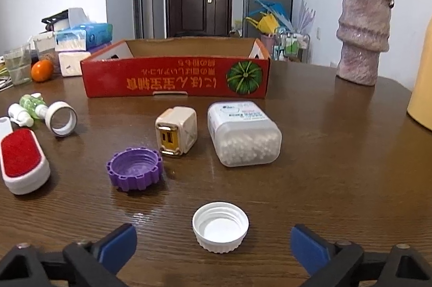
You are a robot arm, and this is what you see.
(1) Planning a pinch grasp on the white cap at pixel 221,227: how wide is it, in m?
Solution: About 0.043 meters.
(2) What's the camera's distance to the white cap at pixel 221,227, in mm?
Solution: About 200 millimeters.
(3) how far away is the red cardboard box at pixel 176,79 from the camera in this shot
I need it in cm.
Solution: About 43.3 centimeters.
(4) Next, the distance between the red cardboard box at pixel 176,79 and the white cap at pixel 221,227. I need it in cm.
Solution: About 30.6 centimeters.
